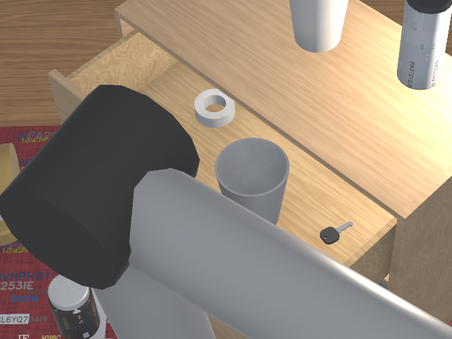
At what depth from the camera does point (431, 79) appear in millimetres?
1228

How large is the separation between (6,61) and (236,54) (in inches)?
76.43

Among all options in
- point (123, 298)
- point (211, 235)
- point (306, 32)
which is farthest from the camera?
point (306, 32)

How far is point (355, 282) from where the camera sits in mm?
715

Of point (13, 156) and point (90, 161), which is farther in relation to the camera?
point (13, 156)

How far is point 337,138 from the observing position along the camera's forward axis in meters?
1.205

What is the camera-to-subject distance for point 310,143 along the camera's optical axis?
1.203 meters

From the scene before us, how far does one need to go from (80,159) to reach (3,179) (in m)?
0.883

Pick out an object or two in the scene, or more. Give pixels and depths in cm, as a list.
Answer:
- key [333, 233]: 128.7 cm

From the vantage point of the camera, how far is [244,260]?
70.9 centimetres

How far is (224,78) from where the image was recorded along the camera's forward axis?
1273mm

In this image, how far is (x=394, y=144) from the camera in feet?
3.921

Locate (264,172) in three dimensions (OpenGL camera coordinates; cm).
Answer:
(4.9, -0.4, -129.5)

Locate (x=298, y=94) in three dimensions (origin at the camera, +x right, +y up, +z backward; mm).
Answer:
(88, 91, -1250)

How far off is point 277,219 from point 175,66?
314mm

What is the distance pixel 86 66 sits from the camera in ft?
4.420

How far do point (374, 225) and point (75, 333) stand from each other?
501 millimetres
